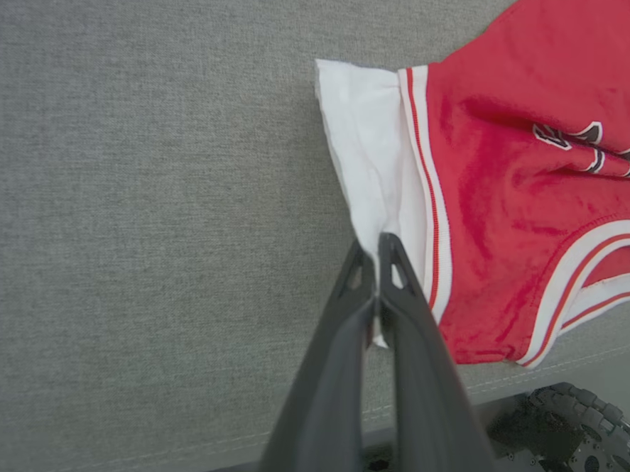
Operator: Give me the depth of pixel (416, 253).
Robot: 168 millimeters.
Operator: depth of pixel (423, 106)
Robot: 180 millimeters.
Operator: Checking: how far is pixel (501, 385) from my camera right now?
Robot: 212 millimeters.
